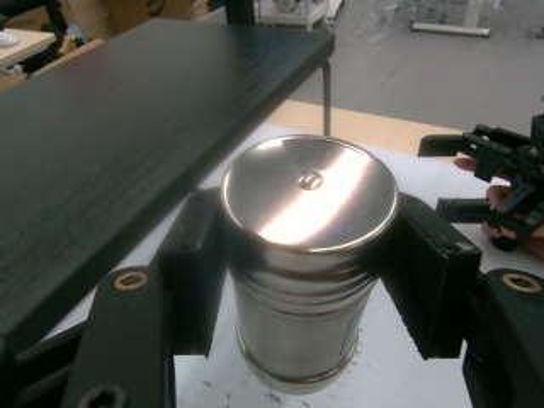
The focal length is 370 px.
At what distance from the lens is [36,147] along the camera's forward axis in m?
0.21

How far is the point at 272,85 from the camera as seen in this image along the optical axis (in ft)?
0.80

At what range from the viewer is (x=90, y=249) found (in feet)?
0.49

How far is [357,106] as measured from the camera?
1.91 m

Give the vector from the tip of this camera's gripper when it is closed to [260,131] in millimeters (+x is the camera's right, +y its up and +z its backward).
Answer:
(-26, 123, -483)

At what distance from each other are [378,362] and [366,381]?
0.02 meters

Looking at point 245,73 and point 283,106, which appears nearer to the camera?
point 245,73

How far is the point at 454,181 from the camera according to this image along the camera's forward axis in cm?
47.6

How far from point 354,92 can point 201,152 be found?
1.97 m

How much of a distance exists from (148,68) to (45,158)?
0.12 metres

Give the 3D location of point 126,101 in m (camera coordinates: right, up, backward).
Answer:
(-0.097, 0.069, -0.243)

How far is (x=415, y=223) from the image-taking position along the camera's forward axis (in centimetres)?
7.9

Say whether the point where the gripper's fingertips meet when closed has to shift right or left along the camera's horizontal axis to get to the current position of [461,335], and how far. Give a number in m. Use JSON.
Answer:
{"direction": "right", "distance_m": 0.030}

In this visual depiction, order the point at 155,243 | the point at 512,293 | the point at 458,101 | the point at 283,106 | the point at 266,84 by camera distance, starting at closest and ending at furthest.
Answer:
the point at 512,293 → the point at 266,84 → the point at 155,243 → the point at 283,106 → the point at 458,101

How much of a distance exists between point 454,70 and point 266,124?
1.96m

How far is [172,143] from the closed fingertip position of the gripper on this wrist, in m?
0.12

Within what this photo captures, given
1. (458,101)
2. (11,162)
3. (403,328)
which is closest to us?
(11,162)

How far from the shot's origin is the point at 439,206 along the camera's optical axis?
30.8cm

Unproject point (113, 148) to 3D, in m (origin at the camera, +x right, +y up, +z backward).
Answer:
(-0.088, 0.031, -0.202)

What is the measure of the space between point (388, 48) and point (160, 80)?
2.50 m

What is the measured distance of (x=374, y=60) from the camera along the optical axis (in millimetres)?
2296

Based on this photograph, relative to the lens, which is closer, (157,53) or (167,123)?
(167,123)

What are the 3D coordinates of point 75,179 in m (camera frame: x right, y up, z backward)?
(-0.099, 0.012, -0.183)

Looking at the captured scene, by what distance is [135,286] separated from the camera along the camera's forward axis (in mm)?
66

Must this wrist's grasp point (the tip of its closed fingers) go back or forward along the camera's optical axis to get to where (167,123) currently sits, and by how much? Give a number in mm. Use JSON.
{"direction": "forward", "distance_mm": 105}

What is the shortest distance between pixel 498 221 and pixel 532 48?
2603mm
